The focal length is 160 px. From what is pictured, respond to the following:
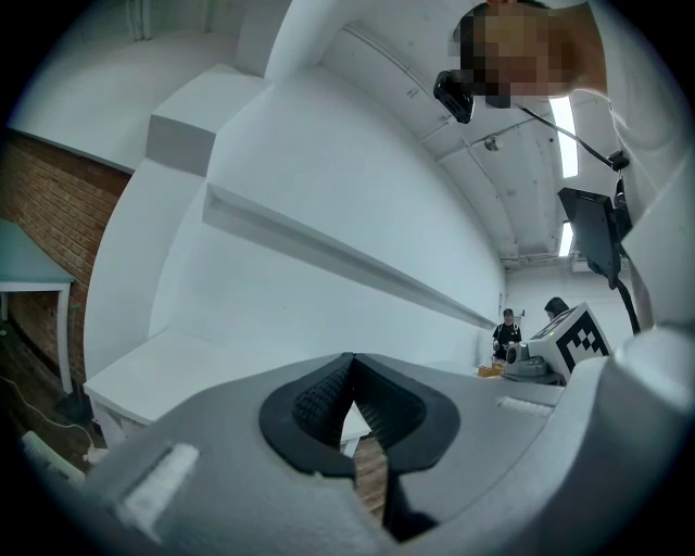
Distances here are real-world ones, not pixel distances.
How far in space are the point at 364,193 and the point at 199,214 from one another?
0.946 meters

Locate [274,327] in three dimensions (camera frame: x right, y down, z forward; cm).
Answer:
(-40.9, 28.8, 84.2)

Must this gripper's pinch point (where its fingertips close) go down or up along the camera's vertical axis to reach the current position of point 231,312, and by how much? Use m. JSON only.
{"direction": "down", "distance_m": 0.136}

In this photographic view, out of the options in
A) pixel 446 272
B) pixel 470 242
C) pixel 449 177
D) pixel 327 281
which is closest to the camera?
pixel 327 281

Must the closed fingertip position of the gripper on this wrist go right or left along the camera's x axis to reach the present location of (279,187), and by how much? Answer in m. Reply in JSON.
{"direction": "left", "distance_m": 0.349}

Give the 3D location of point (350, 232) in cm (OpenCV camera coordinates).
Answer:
(1.2, -24.7, 93.2)

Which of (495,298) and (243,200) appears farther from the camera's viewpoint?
(495,298)

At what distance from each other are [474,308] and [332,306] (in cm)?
210.2

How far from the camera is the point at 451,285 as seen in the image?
61.60 inches

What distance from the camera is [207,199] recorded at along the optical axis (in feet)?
2.038

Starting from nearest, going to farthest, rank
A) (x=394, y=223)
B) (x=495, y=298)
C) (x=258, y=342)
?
(x=258, y=342)
(x=394, y=223)
(x=495, y=298)

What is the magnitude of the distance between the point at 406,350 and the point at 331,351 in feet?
2.537

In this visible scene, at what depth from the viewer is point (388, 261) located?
1.076 m

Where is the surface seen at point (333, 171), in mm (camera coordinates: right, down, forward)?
(-86, -634, 895)

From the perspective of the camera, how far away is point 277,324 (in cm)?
85.3

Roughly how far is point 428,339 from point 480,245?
6.260ft

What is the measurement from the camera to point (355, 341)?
3.645 ft

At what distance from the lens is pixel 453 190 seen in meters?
1.830

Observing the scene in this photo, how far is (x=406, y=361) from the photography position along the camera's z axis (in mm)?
1388

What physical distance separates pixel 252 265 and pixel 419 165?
176.1 cm

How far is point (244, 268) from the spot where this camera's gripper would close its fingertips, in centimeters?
86.8

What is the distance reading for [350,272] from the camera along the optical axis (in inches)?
43.64

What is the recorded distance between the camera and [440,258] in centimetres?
146.2

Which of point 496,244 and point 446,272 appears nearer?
point 446,272

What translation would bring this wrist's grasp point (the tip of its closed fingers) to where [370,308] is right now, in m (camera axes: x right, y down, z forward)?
(0.160, 0.194, 1.079)

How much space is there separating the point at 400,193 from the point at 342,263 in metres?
0.742

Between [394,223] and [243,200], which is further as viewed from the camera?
[394,223]
